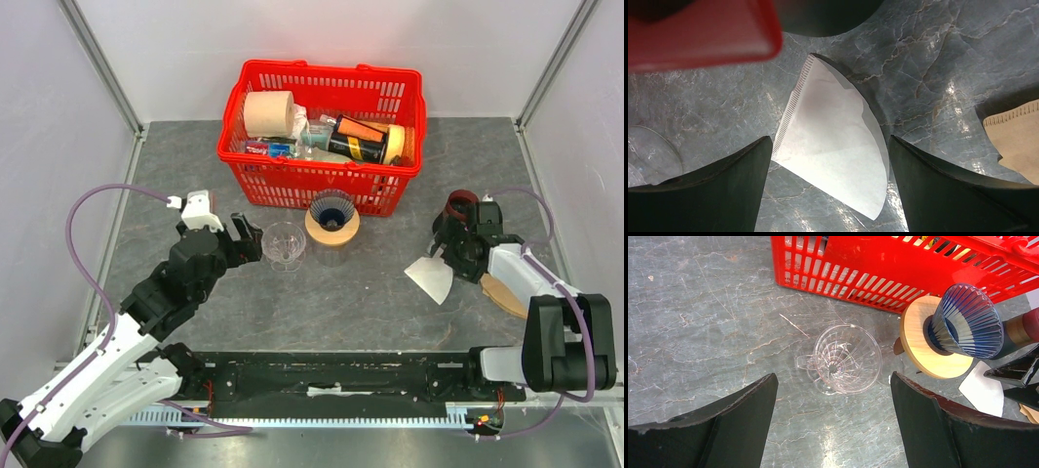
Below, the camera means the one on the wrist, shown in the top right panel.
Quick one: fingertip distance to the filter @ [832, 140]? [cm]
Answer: 1.7 cm
